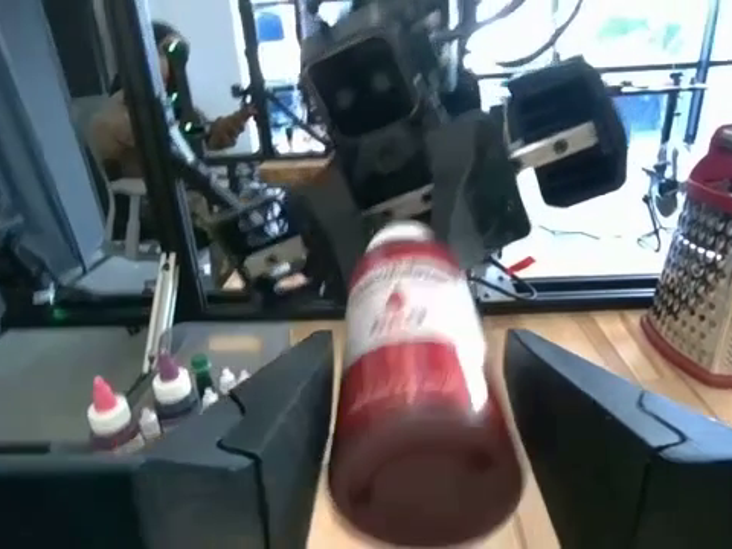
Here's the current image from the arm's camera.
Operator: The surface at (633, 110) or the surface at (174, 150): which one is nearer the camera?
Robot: surface at (174, 150)
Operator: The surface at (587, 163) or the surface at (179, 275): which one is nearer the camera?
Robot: surface at (587, 163)
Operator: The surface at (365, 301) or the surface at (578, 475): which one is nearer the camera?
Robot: surface at (578, 475)
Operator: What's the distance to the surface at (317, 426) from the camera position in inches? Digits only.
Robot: 3.5
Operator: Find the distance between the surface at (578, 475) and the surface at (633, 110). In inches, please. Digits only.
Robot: 185.9
